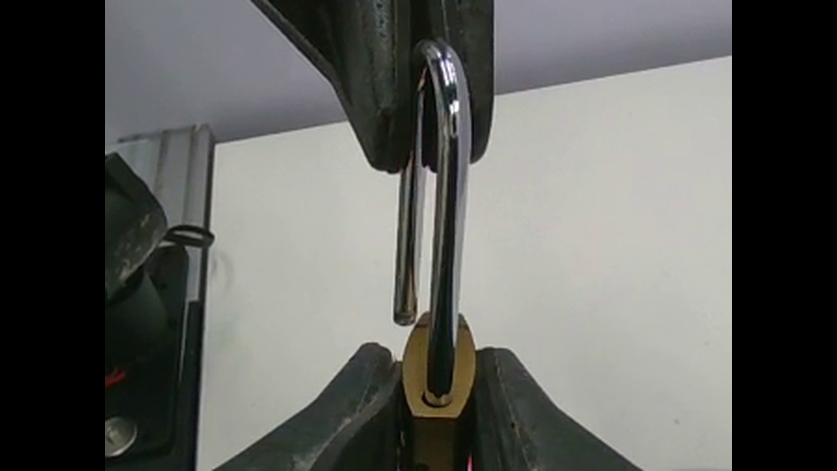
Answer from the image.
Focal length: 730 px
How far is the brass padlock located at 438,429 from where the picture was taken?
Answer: 117 mm
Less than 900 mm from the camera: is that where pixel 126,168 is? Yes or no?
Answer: yes
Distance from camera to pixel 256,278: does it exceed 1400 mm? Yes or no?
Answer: no
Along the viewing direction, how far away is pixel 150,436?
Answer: 468 mm
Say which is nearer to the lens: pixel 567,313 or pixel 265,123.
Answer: pixel 567,313
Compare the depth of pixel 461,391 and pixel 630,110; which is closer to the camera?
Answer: pixel 461,391
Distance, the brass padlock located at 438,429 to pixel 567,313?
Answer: 416 mm
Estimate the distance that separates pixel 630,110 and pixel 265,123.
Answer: 370 mm
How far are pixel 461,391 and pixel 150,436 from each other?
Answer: 406 mm
